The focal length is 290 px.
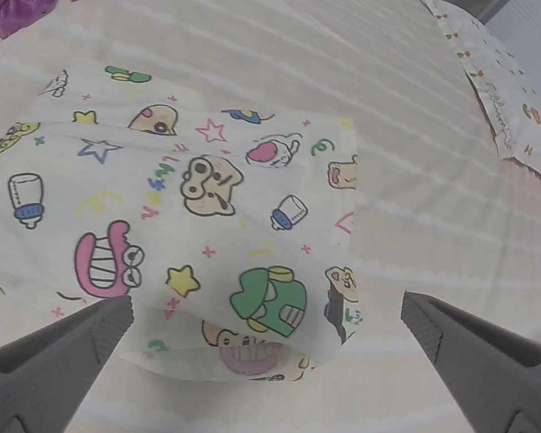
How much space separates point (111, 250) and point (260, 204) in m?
0.11

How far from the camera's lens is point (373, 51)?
473mm

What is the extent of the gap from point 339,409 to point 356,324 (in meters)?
0.08

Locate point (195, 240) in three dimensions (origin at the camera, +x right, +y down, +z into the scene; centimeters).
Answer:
(-4.8, 1.6, 18.5)

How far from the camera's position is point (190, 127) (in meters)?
0.23

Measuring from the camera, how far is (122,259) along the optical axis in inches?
6.39

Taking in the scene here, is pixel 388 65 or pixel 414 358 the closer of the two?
pixel 414 358

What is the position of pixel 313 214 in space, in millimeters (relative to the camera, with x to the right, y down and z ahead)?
(35, -1, 233)

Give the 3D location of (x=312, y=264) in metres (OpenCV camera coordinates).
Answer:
(0.030, 0.035, 0.209)

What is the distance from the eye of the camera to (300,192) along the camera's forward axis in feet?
0.78

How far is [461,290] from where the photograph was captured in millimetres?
346

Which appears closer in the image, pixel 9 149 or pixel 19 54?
pixel 9 149

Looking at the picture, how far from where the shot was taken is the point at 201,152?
21.6cm

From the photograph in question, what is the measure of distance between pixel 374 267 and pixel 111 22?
1.339 feet

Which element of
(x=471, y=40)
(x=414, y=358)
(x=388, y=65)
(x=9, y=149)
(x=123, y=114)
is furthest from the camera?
(x=471, y=40)

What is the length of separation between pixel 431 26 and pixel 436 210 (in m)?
0.73

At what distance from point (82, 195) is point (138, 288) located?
0.216 ft

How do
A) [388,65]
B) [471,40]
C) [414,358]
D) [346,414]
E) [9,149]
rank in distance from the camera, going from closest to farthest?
1. [9,149]
2. [346,414]
3. [414,358]
4. [388,65]
5. [471,40]

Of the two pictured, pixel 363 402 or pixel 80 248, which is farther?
pixel 363 402

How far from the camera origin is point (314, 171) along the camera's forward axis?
0.805 feet

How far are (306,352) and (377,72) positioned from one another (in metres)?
0.46

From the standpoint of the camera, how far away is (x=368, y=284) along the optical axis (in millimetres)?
289

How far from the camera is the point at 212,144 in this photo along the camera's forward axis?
0.758ft
